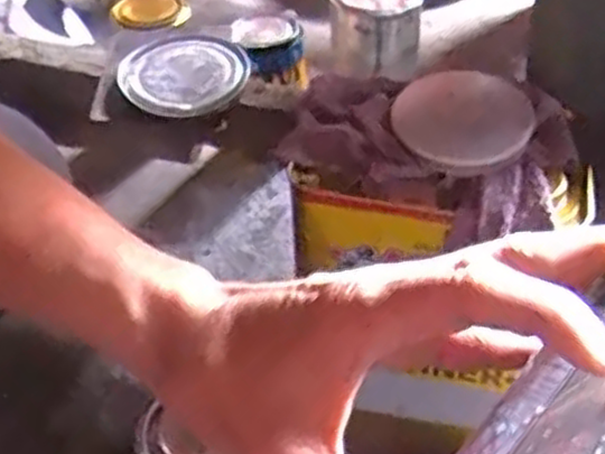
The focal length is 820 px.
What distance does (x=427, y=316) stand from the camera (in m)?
0.250

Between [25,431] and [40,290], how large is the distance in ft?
1.194

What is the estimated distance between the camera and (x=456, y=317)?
245mm

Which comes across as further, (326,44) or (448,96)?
(326,44)

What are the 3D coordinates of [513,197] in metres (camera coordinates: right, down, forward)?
(0.110, -0.015, 0.419)

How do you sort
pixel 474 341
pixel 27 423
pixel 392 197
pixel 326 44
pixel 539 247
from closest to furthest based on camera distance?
pixel 539 247 → pixel 474 341 → pixel 392 197 → pixel 27 423 → pixel 326 44

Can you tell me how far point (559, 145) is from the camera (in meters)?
0.452

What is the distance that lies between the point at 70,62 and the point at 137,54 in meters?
0.057

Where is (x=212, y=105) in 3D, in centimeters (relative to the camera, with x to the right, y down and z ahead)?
(-6.5, -8.8, 60.1)

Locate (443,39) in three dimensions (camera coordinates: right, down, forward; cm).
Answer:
(17.3, -23.1, 98.8)

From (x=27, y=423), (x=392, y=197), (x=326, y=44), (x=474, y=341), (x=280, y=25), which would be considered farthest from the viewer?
(x=326, y=44)

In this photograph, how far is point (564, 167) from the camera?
44.8cm

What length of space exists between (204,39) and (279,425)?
1.469 ft

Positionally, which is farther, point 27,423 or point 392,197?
point 27,423

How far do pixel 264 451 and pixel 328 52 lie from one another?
71.5 centimetres

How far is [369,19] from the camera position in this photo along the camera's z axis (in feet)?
2.722

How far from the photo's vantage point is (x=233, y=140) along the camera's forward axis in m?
0.671

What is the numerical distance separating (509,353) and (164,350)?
0.130 metres

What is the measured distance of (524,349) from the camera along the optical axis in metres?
0.314

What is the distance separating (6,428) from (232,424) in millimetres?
426

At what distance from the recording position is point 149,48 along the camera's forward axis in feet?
2.104

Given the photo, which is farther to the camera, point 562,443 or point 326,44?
point 326,44

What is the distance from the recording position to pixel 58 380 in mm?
668
